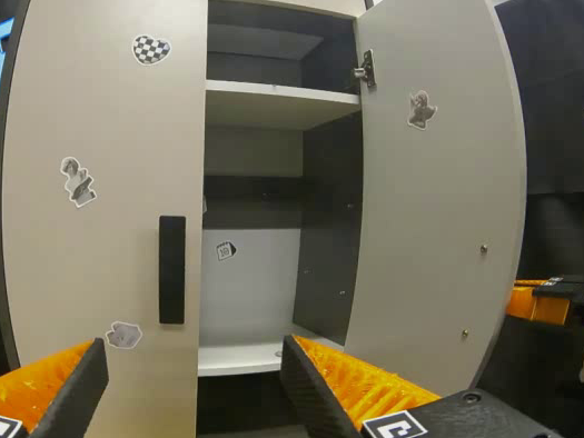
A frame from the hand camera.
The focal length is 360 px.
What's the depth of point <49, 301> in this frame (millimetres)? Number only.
342
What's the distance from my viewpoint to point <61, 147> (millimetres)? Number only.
330
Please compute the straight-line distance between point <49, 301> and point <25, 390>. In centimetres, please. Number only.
33.2
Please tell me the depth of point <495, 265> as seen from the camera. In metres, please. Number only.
0.294
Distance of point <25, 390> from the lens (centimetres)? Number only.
8.0
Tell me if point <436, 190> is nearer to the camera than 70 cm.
yes
